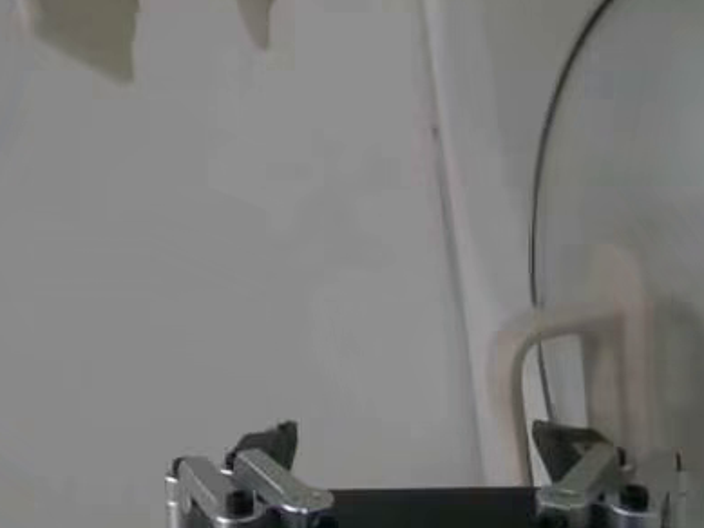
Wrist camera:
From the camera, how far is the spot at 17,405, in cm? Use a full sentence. The range from the camera to the spot at 17,405 is 51.7 centimeters.
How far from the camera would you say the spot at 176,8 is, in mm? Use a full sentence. Looking through the camera, the spot at 176,8 is about 504 millimeters away.
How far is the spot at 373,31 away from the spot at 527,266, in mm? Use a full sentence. The distance separating the spot at 373,31 and the spot at 527,266 is roughly 279 millimeters.
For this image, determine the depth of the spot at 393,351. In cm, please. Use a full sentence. In this image, the depth of the spot at 393,351 is roughly 54.1 centimeters.
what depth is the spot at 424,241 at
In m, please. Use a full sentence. The distance from the camera to the spot at 424,241 is 0.537 meters.
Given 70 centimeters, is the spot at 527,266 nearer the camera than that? yes
